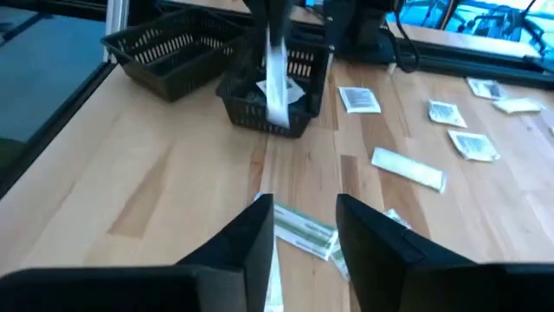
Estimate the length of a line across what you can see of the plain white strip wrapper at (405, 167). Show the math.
Real span ~ 8.9 cm
Endpoints: (373, 154), (445, 184)
Span in pixels = sqrt((445 - 373)**2 + (184 - 154)**2) = 78 px
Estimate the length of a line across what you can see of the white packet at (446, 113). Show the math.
Real span ~ 5.2 cm
Endpoints: (428, 110), (461, 116)
Span in pixels = sqrt((461 - 428)**2 + (116 - 110)**2) = 34 px
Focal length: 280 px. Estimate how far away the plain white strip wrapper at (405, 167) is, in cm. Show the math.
Depth = focal length * real span / span in pixels = 280 * 8.9 / 78 = 31.9 cm
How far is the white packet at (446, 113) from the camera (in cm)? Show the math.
Depth = focal length * real span / span in pixels = 280 * 5.2 / 34 = 42.8 cm
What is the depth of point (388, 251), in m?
0.06
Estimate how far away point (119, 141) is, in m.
0.31
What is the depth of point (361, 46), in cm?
47.2
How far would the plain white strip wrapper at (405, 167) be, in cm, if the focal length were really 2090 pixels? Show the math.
Depth = focal length * real span / span in pixels = 2090 * 8.9 / 78 = 238.5 cm
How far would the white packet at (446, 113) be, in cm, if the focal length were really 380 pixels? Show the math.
Depth = focal length * real span / span in pixels = 380 * 5.2 / 34 = 58.1 cm
